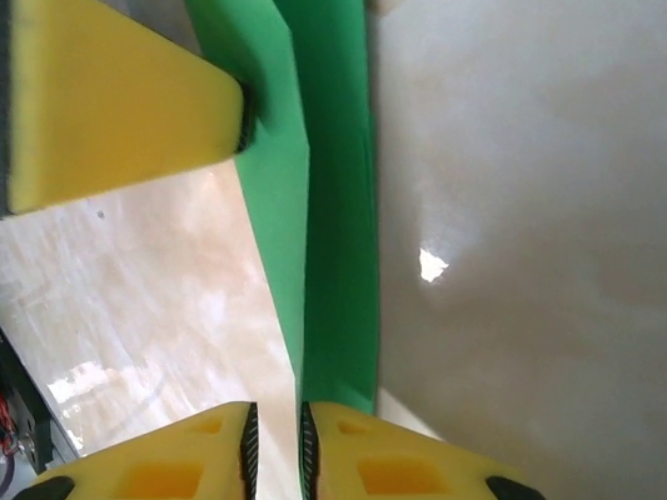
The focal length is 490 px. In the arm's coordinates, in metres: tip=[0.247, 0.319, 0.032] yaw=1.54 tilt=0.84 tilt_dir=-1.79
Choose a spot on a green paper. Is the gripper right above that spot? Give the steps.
Green paper: at (240, 28)
Where the gripper would land: (337, 390)
Offset right in the image ≈ -0.020 m
Offset up in the image ≈ 0.071 m
Image right, in the arm's axes = (cos(yaw), sin(yaw)) = (cos(1.54), sin(1.54)) = (0.031, 1.000)
Image up, in the arm's axes = (-sin(yaw), cos(yaw)) = (-1.000, 0.031)
Move = offset right · image right + offset up · image up = -0.020 · (0.031, 1.000) + 0.071 · (-1.000, 0.031) = (-0.072, -0.018) m
Target = tip + move = (0.247, 0.319) + (-0.072, -0.018) = (0.175, 0.301) m
Length of the move = √((-0.072)² + (-0.018)²) = 0.074 m
Lined up (within 0.02 m)? 0.074 ≥ 0.02, so no
